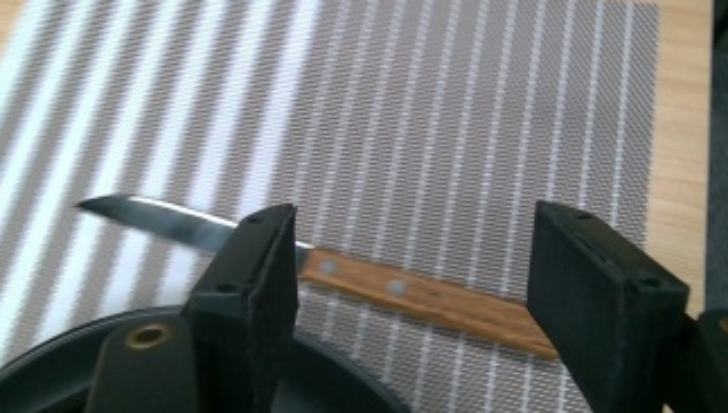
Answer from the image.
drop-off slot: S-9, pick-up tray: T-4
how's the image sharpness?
Slightly soft and a bit blurry
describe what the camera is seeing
Two dark gripper fingers are over a knife with a wooden handle lying on a striped grey and white mat, with a dark round object at the lower left.
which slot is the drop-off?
The drop-off slot is S-9.
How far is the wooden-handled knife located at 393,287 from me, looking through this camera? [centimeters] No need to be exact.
19 cm
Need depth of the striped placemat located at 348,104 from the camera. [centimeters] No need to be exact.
22 cm
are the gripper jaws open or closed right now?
The jaws are open, with a wide gap between them.
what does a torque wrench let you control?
How tightly a fastener is turned
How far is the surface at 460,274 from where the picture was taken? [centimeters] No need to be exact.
19 cm
